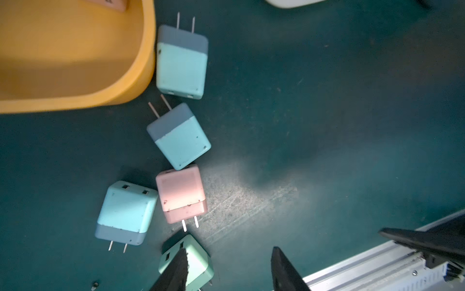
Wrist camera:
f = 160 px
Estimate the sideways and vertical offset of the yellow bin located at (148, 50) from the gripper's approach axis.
left: 4.7 centimetres, up: 9.6 centimetres

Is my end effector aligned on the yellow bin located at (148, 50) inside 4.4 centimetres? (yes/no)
no

